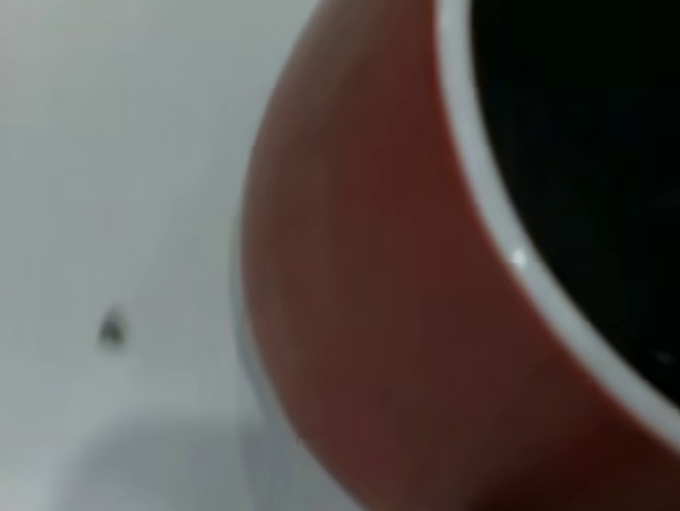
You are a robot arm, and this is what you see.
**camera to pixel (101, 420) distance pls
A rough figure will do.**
7 inches

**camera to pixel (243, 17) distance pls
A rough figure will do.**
7 inches

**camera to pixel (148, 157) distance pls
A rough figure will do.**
7 inches

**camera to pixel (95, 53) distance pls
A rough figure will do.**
7 inches

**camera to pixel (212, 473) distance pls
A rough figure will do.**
7 inches

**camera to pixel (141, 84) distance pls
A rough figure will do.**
7 inches

